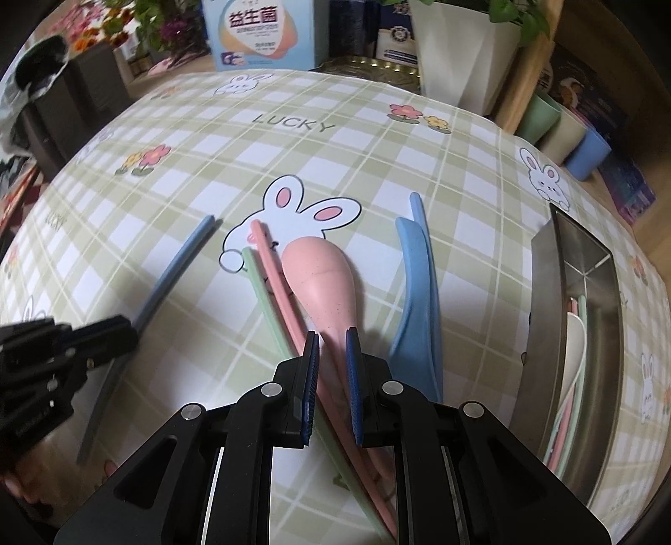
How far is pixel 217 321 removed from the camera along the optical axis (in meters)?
0.141

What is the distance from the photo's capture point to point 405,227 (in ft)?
0.541

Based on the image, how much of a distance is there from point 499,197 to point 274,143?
0.221 m

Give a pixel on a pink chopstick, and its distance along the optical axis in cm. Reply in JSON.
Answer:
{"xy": [273, 268], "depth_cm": 15.4}

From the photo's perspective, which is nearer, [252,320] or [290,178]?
[252,320]

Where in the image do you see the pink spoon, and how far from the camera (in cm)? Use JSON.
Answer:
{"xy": [318, 281], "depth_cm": 14.2}

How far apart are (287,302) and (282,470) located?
0.309 feet

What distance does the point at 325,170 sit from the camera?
20.0cm

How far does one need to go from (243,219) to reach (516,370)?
21.5 centimetres

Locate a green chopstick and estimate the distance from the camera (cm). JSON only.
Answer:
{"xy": [262, 289], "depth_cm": 15.0}

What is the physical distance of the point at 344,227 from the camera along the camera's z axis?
0.173m

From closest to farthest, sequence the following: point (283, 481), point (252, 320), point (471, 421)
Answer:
point (471, 421) < point (283, 481) < point (252, 320)

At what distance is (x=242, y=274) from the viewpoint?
0.511 feet

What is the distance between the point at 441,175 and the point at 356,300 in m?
0.146

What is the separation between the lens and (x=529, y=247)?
173mm

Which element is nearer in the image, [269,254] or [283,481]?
[283,481]

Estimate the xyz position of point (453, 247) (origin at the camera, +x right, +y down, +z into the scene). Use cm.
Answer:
(8.7, -2.2, 16.9)

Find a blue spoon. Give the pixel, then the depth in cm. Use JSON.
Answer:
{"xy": [419, 293], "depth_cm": 14.4}

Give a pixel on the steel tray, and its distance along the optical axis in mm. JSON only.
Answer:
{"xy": [545, 315], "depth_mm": 124}

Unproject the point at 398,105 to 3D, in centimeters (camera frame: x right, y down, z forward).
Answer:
(8.5, -21.9, 26.8)

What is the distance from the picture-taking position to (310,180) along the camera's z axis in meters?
0.194

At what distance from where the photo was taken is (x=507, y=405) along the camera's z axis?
119mm
